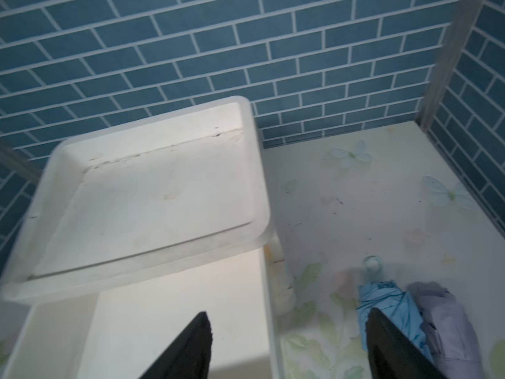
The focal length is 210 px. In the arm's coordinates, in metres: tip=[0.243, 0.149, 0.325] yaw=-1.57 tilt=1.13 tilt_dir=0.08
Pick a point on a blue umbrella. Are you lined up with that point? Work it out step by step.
Blue umbrella: pixel (393, 305)
Spot straight below the gripper: (315, 360)
Gap right in the image ≈ 0.120 m
Gap up in the image ≈ 0.058 m
Image right, in the arm's axes = (cos(yaw), sin(yaw)) = (cos(-1.57), sin(-1.57)) = (0.001, -1.000)
Image up, in the arm's axes = (-sin(yaw), cos(yaw)) = (1.000, 0.001)
Move = gap right × image right + gap up × image up = 0.120 × (0.001, -1.000) + 0.058 × (1.000, 0.001) = (0.058, -0.120) m
New position = tip + move = (0.243, 0.149) + (0.058, -0.120) = (0.301, 0.029) m
Length of the move = √(0.058² + (-0.120)²) = 0.133 m
Lined up (within 0.02 m)? 0.133 ≥ 0.02, so no
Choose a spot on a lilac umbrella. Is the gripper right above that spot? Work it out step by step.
Lilac umbrella: pixel (449, 324)
Spot straight below the gripper: (315, 360)
Gap right in the image ≈ 0.195 m
Gap up in the image ≈ 0.037 m
Image right, in the arm's axes = (cos(yaw), sin(yaw)) = (cos(-1.57), sin(-1.57)) = (0.001, -1.000)
Image up, in the arm's axes = (-sin(yaw), cos(yaw)) = (1.000, 0.001)
Move = gap right × image right + gap up × image up = 0.195 × (0.001, -1.000) + 0.037 × (1.000, 0.001) = (0.037, -0.195) m
New position = tip + move = (0.243, 0.149) + (0.037, -0.195) = (0.280, -0.046) m
Length of the move = √(0.037² + (-0.195)²) = 0.198 m
Lined up (within 0.02 m)? 0.198 ≥ 0.02, so no
